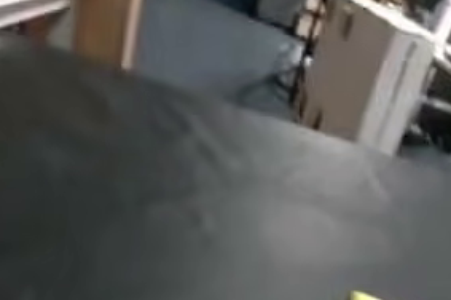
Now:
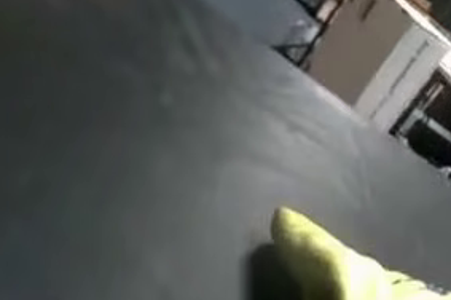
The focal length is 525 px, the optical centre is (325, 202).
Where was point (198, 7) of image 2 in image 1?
[200, 105]
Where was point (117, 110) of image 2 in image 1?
[170, 253]
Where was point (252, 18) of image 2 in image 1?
[237, 57]
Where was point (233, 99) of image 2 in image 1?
[260, 191]
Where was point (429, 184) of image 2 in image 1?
out of view
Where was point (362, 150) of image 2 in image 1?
[389, 191]
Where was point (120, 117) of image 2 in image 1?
[175, 258]
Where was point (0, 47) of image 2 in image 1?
[59, 233]
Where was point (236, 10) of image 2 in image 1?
[220, 54]
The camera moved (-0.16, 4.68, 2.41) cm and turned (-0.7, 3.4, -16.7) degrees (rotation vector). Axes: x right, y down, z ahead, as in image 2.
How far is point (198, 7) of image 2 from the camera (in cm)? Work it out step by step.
Match in image 1: (200, 105)
Lens distortion: small
With the camera's turn undone = (200, 105) rotated by (0.7, -3.4, 16.7) degrees = (202, 60)
Parallax in y = 60 - 7 = 53 px
Pixels from centre = 60 - 202 = -142 px
Depth = (focal length * move down - pixels from centre * move ahead) / parallax = (525 * 4.68 - (-142) * 2.41) / 53 = (2457 - (-342.22)) / 53 = 2799.22 / 53 = 52.8 cm
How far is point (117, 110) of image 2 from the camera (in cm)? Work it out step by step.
Match in image 1: (170, 253)
Lens distortion: small
With the camera's turn undone = (170, 253) rotated by (0.7, -3.4, 16.7) degrees = (129, 195)
Parallax in y = 195 - 110 = 85 px
Pixels from centre = 195 - 202 = -7 px
Depth = (focal length * move down - pixels from centre * move ahead) / parallax = (525 * 4.68 - (-7) * 2.41) / 85 = (2457 - (-16.87)) / 85 = 2473.87 / 85 = 29.1 cm
